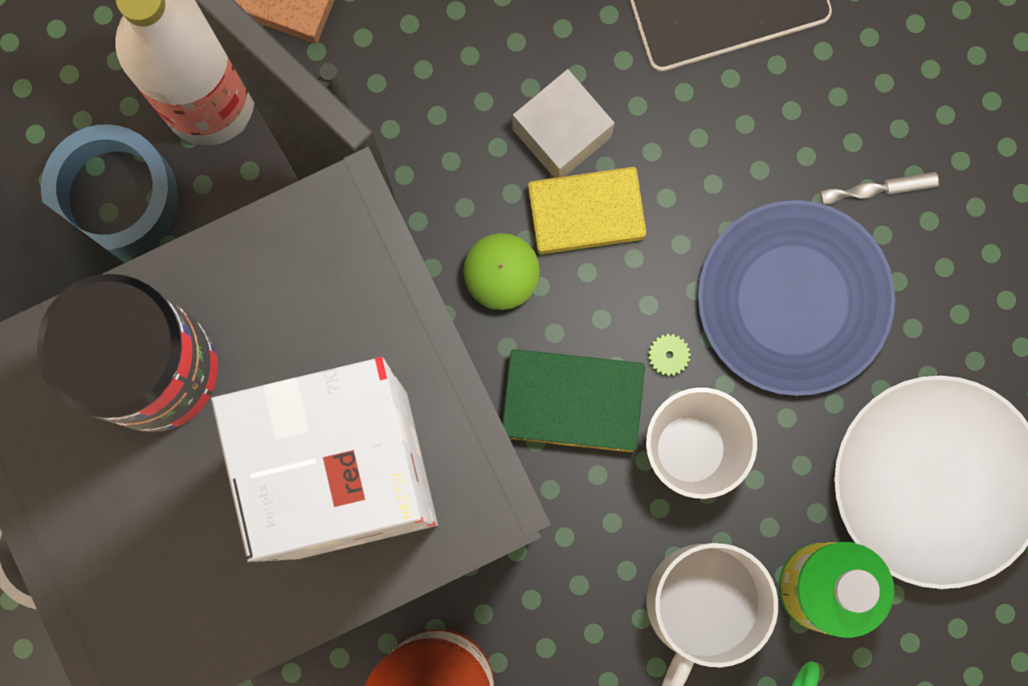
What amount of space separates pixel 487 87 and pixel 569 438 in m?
0.30

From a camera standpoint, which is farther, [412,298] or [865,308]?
[865,308]

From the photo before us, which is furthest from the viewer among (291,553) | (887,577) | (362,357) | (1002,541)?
(1002,541)

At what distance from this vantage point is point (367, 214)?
3.396 ft

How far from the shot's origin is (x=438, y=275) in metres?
1.60

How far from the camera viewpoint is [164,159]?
1597 millimetres

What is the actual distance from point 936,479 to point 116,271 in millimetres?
786

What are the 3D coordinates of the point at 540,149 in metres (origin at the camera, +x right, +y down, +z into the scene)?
(0.021, -0.152, 1.566)

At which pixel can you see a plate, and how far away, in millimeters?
[797, 297], 1597 millimeters

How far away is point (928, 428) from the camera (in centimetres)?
158.5

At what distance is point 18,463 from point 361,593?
188 mm

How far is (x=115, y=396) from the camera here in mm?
903

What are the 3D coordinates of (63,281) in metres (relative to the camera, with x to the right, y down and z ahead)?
(-0.301, -0.041, 1.331)

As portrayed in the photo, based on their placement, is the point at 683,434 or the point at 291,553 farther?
the point at 683,434

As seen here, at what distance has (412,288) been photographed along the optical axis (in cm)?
103.1

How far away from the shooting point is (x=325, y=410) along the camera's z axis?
826 mm

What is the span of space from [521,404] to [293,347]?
0.55 metres

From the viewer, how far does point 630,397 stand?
1.56 metres
